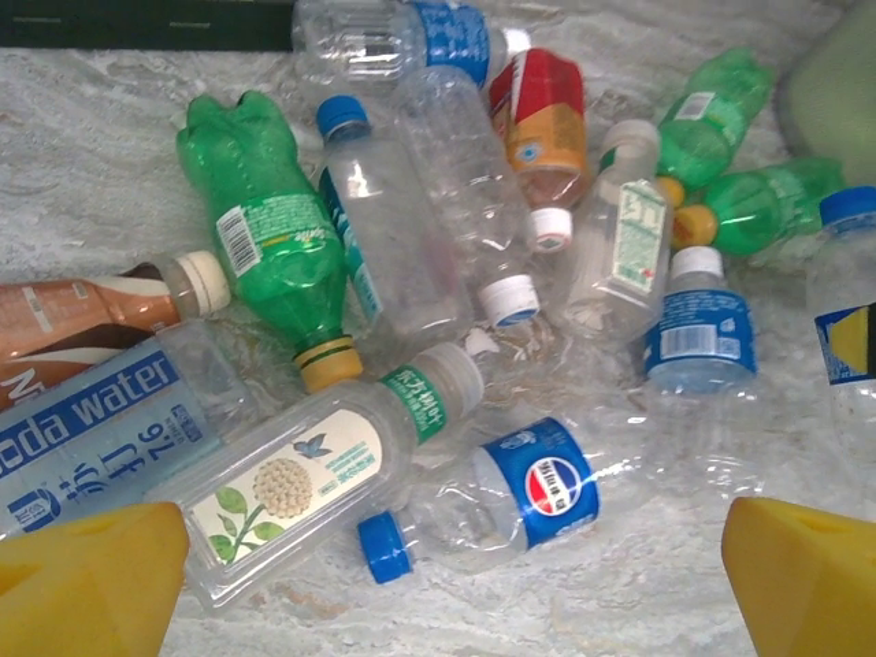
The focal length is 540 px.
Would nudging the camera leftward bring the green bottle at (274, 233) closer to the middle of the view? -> yes
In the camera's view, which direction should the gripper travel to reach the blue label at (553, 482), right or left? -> right
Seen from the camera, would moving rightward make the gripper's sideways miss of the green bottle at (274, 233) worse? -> yes
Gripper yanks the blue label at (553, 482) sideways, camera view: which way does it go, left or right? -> left
